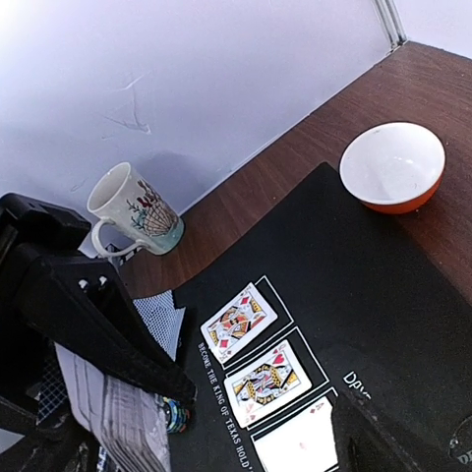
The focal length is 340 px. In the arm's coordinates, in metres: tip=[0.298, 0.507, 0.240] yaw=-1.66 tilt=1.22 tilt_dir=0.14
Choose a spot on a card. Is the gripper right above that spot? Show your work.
Card: pixel (275, 379)
Spot straight below the gripper: (357, 444)
Offset right in the image: about -0.068 m
Offset up in the image: about 0.080 m
Image right, in the arm's axes = (cos(yaw), sin(yaw)) = (cos(-1.66), sin(-1.66)) = (-0.089, -0.996)
Image up, in the arm's axes = (-sin(yaw), cos(yaw)) = (0.996, -0.089)
Move = offset right * image right + offset up * image up = -0.068 * (-0.089, -0.996) + 0.080 * (0.996, -0.089) = (0.086, 0.061) m
New position = tip + move = (0.298, 0.507) + (0.086, 0.061) = (0.384, 0.568) m
Distance to move = sqrt(0.086^2 + 0.061^2) = 0.105 m
Lined up (within 0.02 m)? 0.105 >= 0.02, so no
